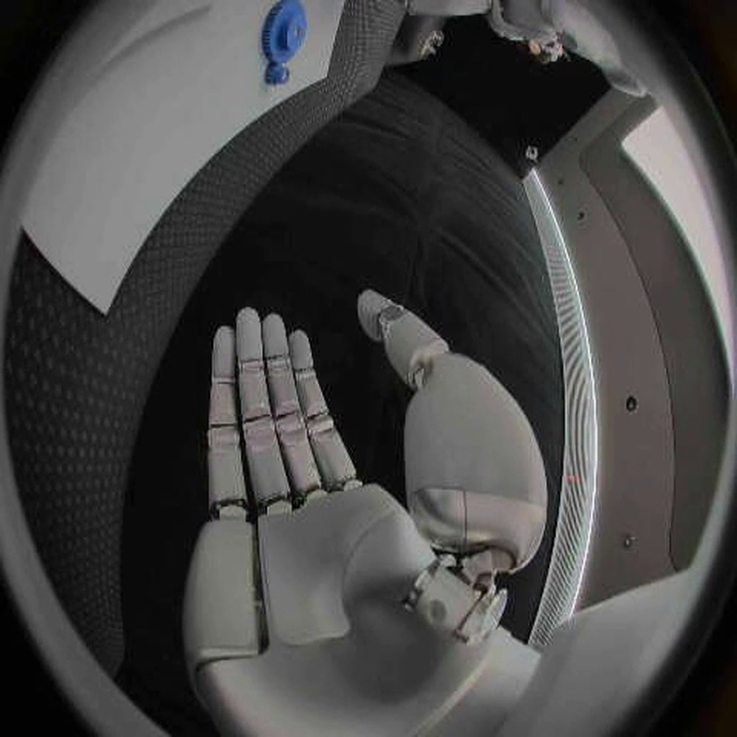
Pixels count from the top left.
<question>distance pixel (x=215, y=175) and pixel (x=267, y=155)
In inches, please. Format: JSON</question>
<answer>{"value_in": 4.0}</answer>
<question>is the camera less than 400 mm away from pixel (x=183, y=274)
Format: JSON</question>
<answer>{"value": true}</answer>
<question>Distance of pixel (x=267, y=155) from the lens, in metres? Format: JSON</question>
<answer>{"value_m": 0.207}</answer>
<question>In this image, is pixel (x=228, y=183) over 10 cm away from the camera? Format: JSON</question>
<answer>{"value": true}</answer>
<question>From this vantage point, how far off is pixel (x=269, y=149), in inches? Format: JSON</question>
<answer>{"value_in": 8.0}</answer>
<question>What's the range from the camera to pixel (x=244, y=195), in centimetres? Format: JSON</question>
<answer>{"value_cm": 20.8}</answer>
